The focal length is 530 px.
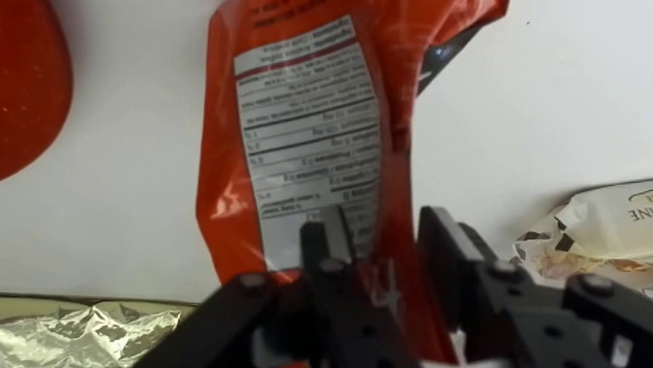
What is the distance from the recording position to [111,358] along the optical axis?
19.55 inches

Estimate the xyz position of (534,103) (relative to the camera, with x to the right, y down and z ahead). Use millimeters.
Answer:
(122, -48, 325)

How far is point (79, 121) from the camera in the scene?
0.273 meters

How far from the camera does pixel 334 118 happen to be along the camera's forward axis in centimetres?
16.6

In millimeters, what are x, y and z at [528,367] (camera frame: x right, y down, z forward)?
(35, 32, 95)

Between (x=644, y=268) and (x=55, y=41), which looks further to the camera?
(x=644, y=268)

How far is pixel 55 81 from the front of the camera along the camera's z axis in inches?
8.84

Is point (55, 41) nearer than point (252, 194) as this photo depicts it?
No

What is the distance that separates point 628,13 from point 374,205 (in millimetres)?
191

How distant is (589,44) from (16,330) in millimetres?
490

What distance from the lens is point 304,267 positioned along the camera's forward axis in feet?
0.457

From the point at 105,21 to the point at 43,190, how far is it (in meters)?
0.154

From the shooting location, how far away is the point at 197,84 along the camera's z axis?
26.5 centimetres

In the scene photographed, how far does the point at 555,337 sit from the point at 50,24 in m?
0.205

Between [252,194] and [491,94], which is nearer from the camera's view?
[252,194]

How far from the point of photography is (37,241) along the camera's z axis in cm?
38.6

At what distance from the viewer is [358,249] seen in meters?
0.164

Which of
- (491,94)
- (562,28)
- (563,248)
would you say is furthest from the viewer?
(563,248)

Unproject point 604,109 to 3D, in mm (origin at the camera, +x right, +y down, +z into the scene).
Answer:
(171, -46, 343)

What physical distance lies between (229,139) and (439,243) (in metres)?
0.077

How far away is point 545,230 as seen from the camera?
452 mm

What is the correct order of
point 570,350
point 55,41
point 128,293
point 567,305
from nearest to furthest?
point 570,350 → point 567,305 → point 55,41 → point 128,293

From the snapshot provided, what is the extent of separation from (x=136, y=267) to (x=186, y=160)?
18.0 centimetres
